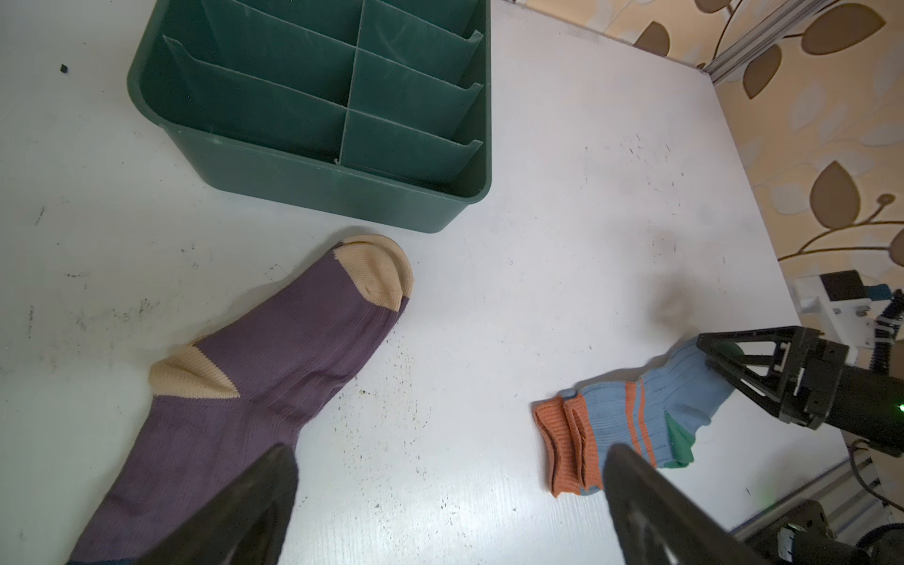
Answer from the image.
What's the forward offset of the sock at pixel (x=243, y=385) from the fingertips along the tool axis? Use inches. Approximately 4.3 in.
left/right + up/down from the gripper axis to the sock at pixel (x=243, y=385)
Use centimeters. Left by 14.5 cm / down by 7.3 cm.
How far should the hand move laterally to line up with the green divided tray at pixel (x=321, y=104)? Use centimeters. Left by 9.6 cm.
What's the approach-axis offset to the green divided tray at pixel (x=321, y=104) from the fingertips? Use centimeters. Approximately 21.2 cm.
